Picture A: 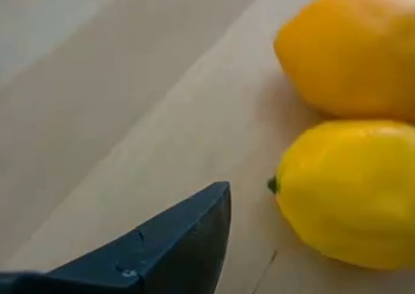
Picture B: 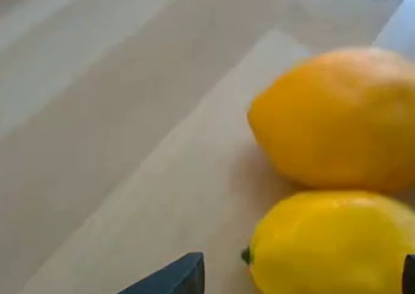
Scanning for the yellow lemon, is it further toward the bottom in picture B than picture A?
yes
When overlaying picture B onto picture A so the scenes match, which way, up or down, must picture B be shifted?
up
